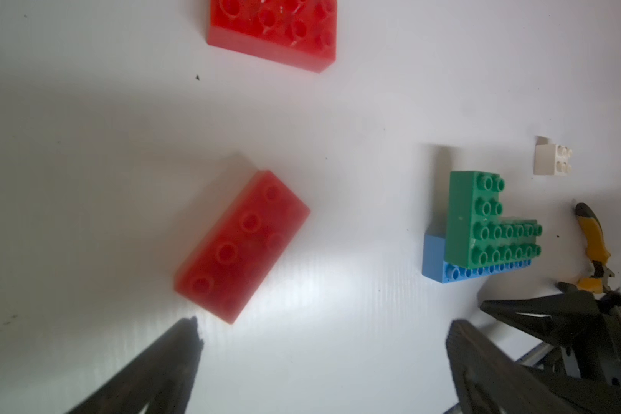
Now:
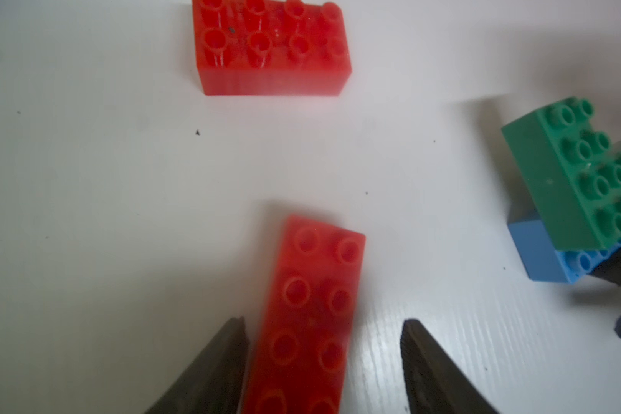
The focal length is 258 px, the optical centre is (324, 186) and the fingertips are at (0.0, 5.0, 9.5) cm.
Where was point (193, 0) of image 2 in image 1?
out of view
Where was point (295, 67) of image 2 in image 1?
[291, 44]
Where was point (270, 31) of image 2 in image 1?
[277, 8]
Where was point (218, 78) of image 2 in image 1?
[224, 36]
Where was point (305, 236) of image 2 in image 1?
[272, 189]
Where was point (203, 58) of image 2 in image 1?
[216, 18]
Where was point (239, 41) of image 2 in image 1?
[249, 10]
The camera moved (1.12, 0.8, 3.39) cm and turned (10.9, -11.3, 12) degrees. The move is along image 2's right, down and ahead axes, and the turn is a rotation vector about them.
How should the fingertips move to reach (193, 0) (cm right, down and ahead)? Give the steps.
Same point in image 1: out of view, so can't triangulate
Depth ≈ 10.0 cm
Right of the camera ≈ -5.1 cm
Down from the camera ≈ -6.7 cm
Offset = (right, down, depth) - fingertips = (-5.1, -6.7, 10.0) - (0.0, 5.0, 9.5) = (-5.1, -11.7, 0.5) cm
Between the fingers? no
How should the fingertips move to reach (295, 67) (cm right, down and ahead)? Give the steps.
Same point in image 1: (291, 44)
Lens distortion: small
Without the rotation = (291, 44) rotated by (-10.9, 11.3, -12) degrees = (321, 108)
Parallax in y = 108 - 67 = 41 px
Pixels from centre = 108 - 186 = -78 px
Depth = (focal length · move down - pixels from centre · move ahead) / parallax = (258 · 0.8 - (-78) · 3.39) / 41 = (206.4 - (-264.42)) / 41 = 470.82 / 41 = 11.5 cm
Right of the camera ≈ -1.3 cm
Down from the camera ≈ -5.0 cm
Offset = (right, down, depth) - fingertips = (-1.3, -5.0, 11.5) - (0.0, 5.0, 9.5) = (-1.3, -10.0, 2.0) cm
Between the fingers? no
